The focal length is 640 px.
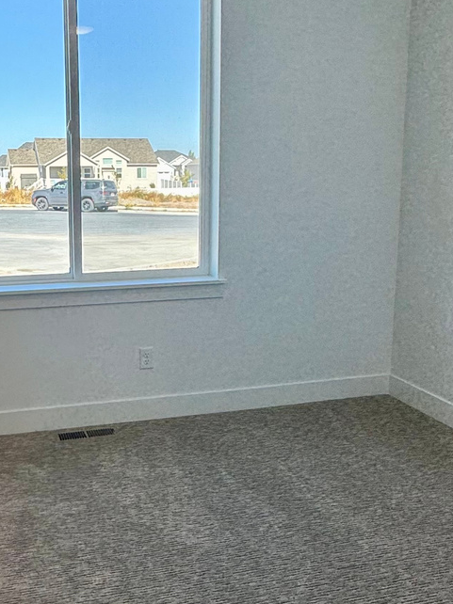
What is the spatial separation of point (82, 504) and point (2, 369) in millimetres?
926

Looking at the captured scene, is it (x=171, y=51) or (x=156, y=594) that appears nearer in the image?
(x=156, y=594)

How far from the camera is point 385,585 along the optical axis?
2241 mm

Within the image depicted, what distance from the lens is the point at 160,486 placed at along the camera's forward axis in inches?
110

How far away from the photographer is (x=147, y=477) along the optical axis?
288 centimetres

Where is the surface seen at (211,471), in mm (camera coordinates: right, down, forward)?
(-89, 781, 2966)

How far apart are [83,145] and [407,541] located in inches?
92.1

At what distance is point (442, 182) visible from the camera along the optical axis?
357 centimetres

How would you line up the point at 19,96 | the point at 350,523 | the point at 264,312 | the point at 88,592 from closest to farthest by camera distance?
the point at 88,592, the point at 350,523, the point at 19,96, the point at 264,312

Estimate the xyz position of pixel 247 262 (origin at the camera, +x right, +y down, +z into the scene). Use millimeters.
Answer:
(92, -221, 3592)

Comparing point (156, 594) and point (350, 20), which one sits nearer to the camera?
point (156, 594)

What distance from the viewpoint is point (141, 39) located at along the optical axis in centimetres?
327

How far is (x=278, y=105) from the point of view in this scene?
11.4 ft

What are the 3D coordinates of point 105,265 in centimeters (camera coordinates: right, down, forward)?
(-68, -20, 345)

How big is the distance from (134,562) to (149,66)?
2.41 meters

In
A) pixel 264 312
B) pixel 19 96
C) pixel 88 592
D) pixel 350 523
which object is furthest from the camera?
pixel 264 312

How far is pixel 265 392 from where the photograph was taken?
12.4 ft

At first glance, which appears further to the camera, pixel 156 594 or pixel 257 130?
pixel 257 130

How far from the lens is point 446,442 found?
11.1 feet

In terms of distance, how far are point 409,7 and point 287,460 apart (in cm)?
255

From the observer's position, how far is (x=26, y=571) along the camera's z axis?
216 cm

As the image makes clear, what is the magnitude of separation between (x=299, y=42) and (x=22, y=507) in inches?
107

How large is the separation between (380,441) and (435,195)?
4.45ft
